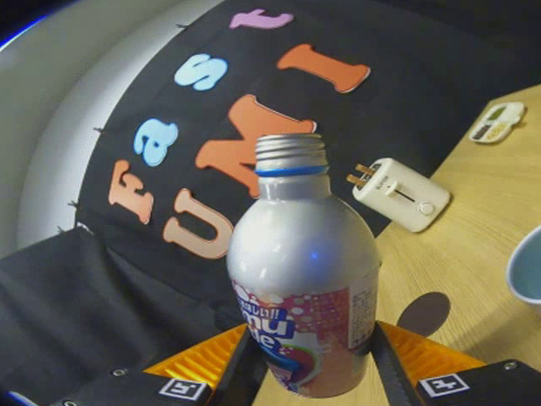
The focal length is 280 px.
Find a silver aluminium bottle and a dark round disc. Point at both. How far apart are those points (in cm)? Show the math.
Silver aluminium bottle: pixel (301, 252), depth: about 9.8 cm
Dark round disc: pixel (426, 312), depth: about 34.0 cm
Difference in the image plane: about 20.8 cm
Depth difference = 34.0 - 9.8 = 24.2 cm
Total distance = sqrt(difference in the image plane^2 + depth difference^2) = sqrt(20.8^2 + 24.2^2) = 31.9 cm
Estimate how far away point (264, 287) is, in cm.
10.1
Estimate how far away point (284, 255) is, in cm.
9.9
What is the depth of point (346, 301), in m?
0.105
